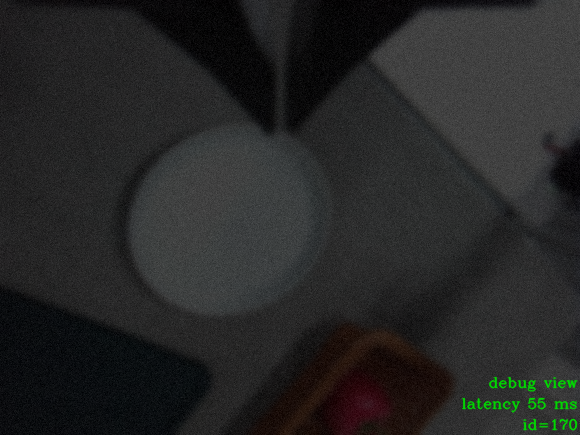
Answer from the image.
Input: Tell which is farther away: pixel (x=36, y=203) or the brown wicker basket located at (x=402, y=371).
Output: the brown wicker basket located at (x=402, y=371)
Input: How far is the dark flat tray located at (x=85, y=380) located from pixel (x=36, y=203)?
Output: around 17.8 cm
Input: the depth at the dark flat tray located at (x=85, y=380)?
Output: around 38.6 cm
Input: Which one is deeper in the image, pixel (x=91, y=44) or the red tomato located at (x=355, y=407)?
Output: the red tomato located at (x=355, y=407)
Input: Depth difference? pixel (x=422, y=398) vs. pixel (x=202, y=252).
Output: around 14.2 cm
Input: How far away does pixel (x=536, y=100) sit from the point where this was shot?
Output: around 46.2 cm
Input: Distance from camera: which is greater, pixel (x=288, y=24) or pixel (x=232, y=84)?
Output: pixel (x=288, y=24)
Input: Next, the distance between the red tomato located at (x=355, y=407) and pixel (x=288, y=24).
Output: around 39.5 cm
